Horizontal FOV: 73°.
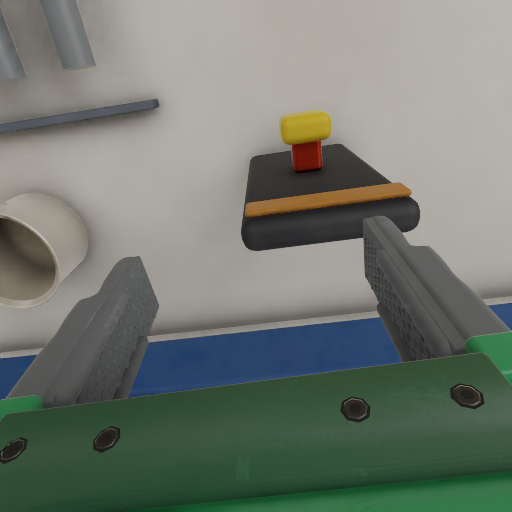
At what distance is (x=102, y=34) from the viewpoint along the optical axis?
32.0cm

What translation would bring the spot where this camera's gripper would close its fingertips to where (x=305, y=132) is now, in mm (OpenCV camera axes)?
(36, -91, 91)

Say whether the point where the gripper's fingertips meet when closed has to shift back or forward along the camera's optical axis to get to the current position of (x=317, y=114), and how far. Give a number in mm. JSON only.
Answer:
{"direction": "forward", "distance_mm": 89}

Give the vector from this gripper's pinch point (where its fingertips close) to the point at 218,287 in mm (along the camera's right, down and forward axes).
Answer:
(-47, 36, 288)

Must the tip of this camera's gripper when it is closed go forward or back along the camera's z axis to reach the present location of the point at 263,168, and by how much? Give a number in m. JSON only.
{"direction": "forward", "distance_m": 0.148}

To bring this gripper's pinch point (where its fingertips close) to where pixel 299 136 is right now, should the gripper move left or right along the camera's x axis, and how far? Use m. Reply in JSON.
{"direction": "right", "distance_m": 0.032}

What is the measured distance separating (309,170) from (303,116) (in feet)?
0.13

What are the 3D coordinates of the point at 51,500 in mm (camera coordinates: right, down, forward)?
(-31, 37, 53)

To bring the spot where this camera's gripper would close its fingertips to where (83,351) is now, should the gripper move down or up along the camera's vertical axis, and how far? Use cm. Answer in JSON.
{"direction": "down", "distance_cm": 2.4}

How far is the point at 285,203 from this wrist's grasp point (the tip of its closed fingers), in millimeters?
58

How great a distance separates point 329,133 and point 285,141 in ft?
0.10

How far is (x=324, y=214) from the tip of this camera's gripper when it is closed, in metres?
0.06

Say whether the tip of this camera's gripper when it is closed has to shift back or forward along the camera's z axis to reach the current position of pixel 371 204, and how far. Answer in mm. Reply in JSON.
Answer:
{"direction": "forward", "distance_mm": 35}

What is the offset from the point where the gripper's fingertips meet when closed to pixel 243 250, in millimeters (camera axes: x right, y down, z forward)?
(-14, -11, 264)

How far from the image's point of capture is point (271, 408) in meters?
0.06

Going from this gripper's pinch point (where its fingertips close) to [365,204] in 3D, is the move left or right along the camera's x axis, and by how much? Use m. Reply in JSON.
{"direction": "right", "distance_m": 0.060}

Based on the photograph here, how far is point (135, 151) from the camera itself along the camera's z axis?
0.37m

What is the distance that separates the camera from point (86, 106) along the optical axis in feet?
1.14

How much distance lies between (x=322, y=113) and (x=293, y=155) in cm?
3.5

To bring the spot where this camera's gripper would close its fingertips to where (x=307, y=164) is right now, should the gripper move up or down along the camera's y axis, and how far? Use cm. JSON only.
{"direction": "up", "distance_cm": 7.3}
